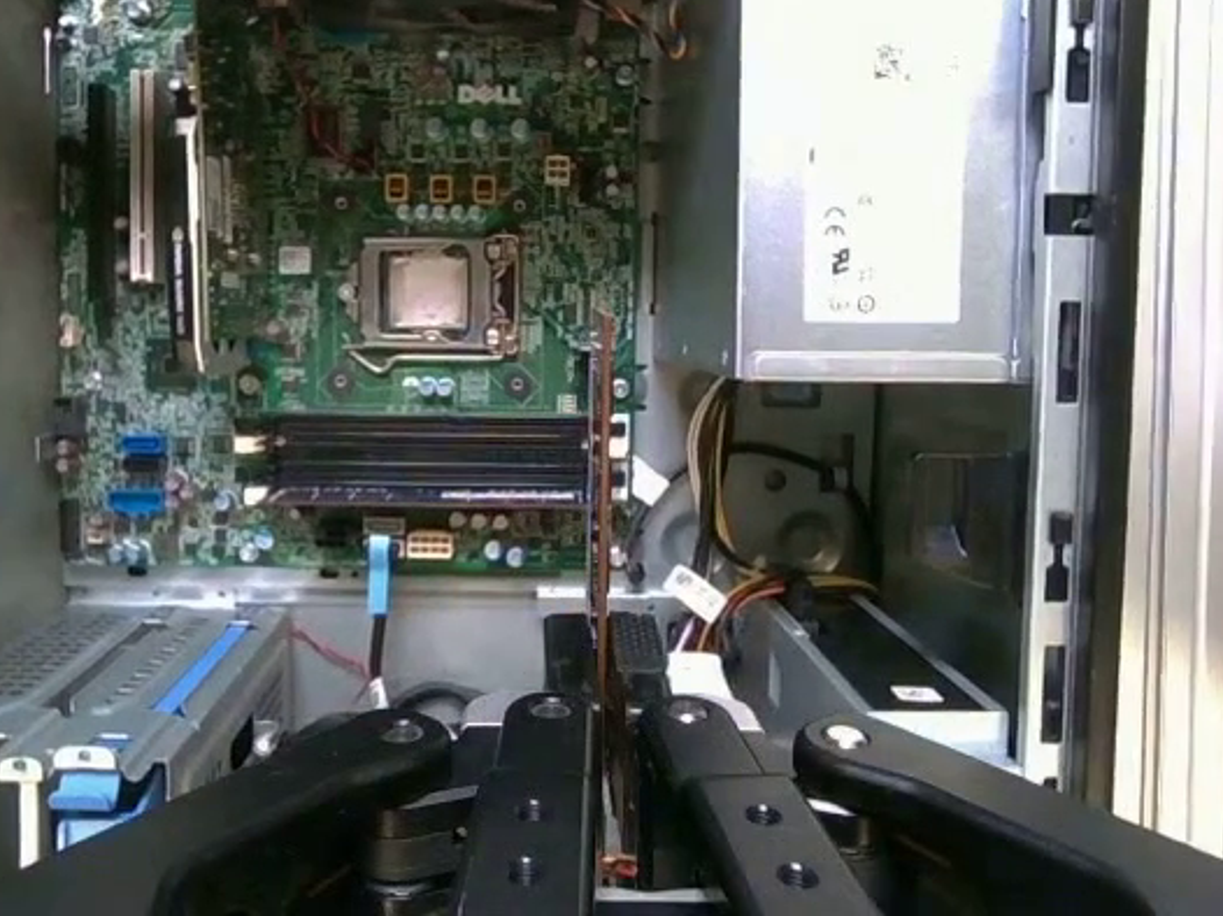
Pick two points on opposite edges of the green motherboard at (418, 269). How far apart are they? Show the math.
Actual size ~ 24.3 cm
Endpoints: (60, 258), (634, 277)
Size in pixels = sqrt((634 - 60)**2 + (277 - 258)**2) = 574 px
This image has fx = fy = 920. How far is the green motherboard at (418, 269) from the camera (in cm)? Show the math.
Depth = focal length * actual size / size in pixels = 920 * 24.3 / 574 = 38.9 cm
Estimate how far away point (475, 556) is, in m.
0.394
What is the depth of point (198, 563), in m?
0.395
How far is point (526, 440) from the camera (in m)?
0.387
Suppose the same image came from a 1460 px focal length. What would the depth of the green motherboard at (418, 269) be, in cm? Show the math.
Depth = focal length * actual size / size in pixels = 1460 * 24.3 / 574 = 61.8 cm
